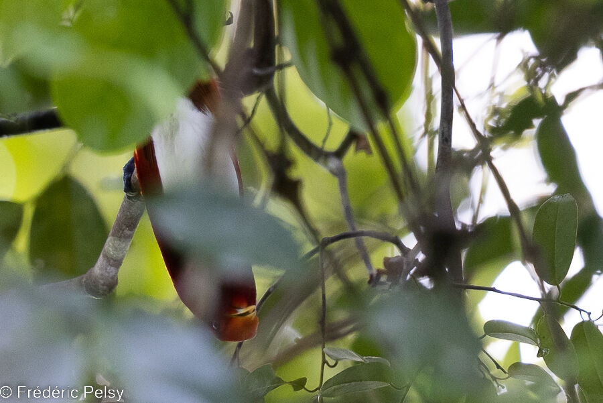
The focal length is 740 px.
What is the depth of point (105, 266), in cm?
57.4
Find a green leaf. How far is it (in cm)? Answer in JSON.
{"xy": [224, 228], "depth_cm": 32.0}
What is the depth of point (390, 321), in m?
0.392
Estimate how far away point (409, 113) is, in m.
0.638
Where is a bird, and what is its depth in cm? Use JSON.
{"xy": [165, 176], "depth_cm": 44.6}
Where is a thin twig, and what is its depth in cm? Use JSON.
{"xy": [520, 296], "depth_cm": 44.5}
